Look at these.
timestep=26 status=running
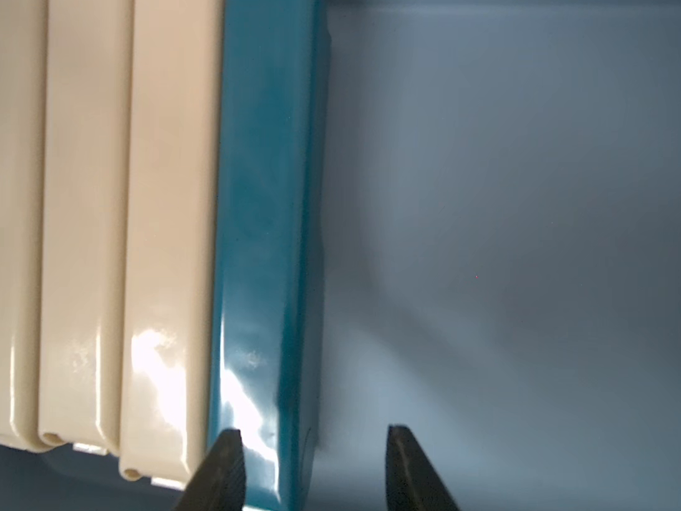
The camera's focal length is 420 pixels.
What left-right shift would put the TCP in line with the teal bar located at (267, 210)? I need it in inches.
0.6 left
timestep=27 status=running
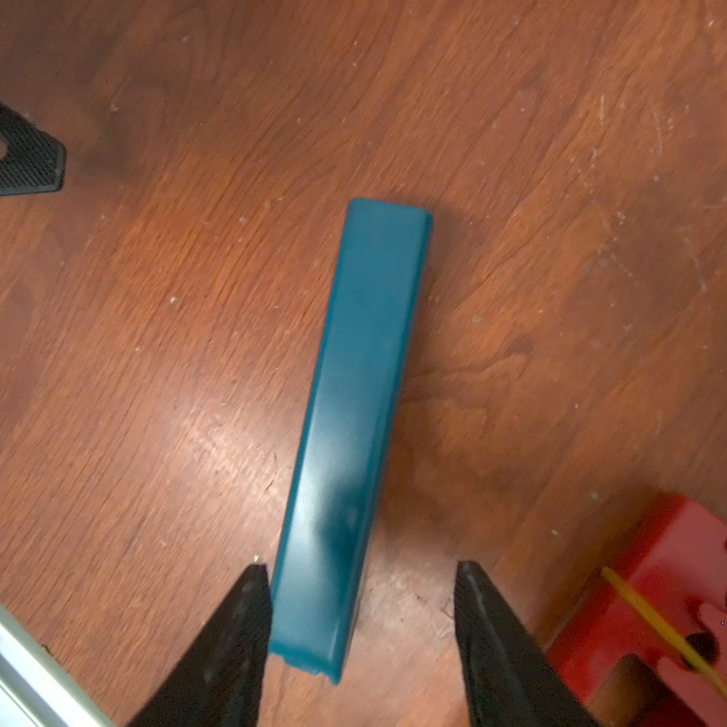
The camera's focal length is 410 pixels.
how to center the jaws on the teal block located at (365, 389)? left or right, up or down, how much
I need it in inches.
0.1 left, 1.0 up
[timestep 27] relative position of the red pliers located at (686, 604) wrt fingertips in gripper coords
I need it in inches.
3.7 right, 1.0 down, 0.6 forward
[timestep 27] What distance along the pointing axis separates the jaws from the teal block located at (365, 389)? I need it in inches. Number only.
1.7
